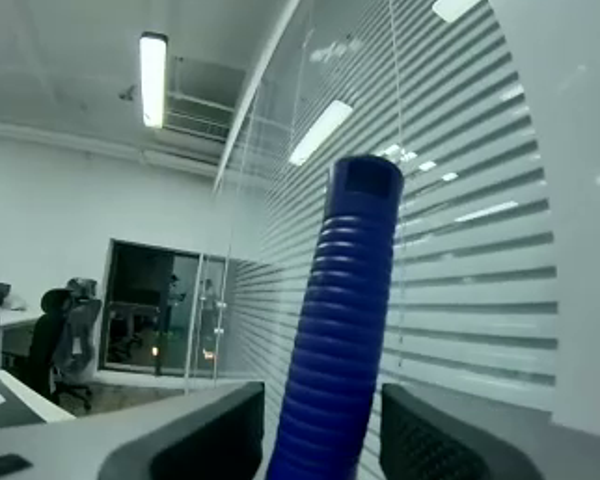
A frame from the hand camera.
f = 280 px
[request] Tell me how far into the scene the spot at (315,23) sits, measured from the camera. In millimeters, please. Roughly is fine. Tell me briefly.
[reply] Roughly 819 millimetres.
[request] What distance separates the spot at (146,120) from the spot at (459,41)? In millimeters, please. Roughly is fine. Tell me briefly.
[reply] Around 3046 millimetres.
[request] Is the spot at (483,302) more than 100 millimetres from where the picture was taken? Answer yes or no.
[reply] yes
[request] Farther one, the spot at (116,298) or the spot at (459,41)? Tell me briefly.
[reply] The spot at (116,298).
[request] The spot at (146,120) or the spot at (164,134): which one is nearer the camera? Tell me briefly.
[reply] The spot at (146,120) is closer to the camera.
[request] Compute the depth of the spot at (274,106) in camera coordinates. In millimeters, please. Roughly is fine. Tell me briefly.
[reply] I'd estimate 1098 millimetres.
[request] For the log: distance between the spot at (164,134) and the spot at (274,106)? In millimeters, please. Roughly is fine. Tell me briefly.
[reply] Roughly 2883 millimetres in a straight line.
